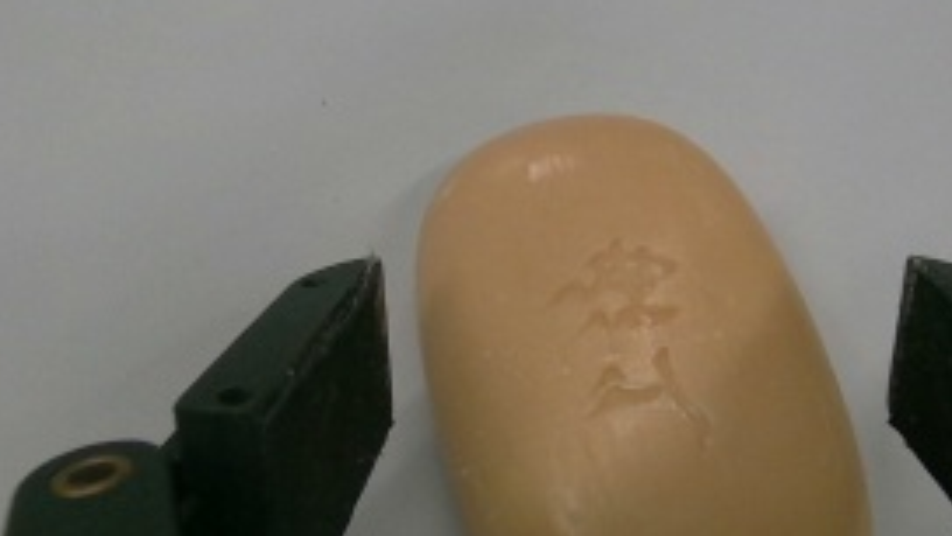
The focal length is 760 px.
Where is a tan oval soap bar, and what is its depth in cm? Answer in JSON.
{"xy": [645, 429], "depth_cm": 9.8}
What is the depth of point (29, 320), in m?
0.130
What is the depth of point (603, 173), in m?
0.119
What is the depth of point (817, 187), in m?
0.147
